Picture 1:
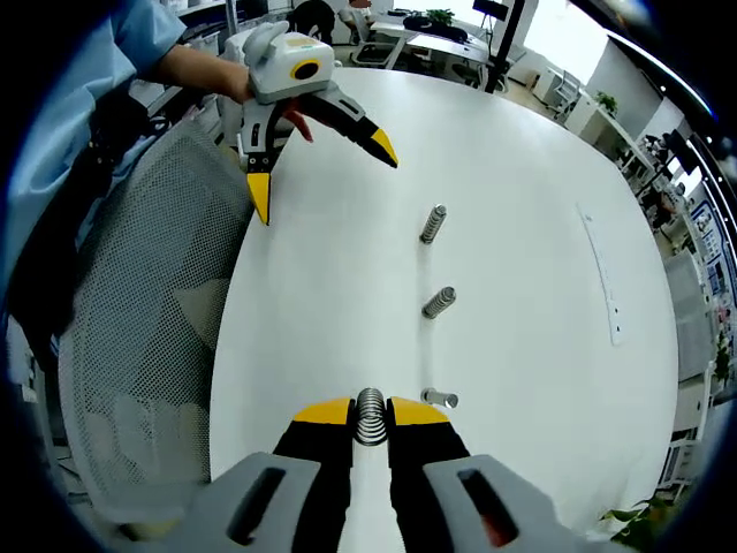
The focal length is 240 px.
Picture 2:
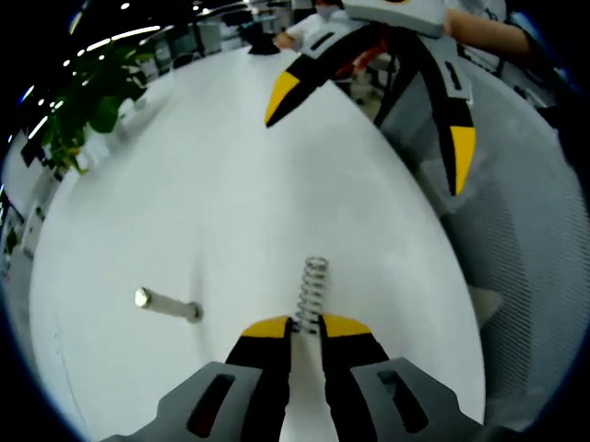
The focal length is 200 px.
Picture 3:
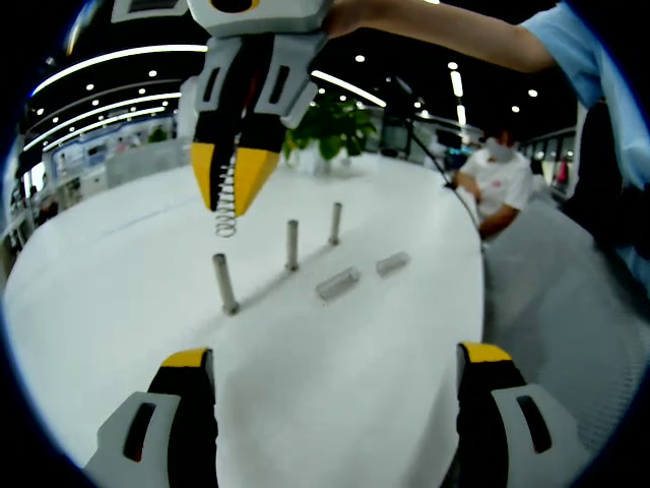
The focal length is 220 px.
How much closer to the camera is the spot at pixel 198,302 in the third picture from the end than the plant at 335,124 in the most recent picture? 13.7in
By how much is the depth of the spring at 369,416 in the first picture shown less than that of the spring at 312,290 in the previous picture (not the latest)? 0.9in
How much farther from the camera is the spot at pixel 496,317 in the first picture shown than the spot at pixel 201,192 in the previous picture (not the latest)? 2.7in
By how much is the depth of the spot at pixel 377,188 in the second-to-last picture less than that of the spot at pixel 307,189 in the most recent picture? 14.2in
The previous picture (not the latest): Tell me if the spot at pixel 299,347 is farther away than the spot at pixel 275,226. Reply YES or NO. NO
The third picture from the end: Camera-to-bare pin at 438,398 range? 6.9in
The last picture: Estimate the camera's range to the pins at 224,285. 6.1in
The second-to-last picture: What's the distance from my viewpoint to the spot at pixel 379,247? 5.6in
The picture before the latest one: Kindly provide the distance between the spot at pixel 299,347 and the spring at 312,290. 1.6in
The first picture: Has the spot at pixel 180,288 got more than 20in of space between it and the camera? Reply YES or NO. NO
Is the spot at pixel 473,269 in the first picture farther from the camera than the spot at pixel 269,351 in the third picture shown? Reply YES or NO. YES
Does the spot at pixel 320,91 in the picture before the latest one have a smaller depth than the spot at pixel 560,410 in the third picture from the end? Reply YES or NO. NO
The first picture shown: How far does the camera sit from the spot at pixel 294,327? 9.0in
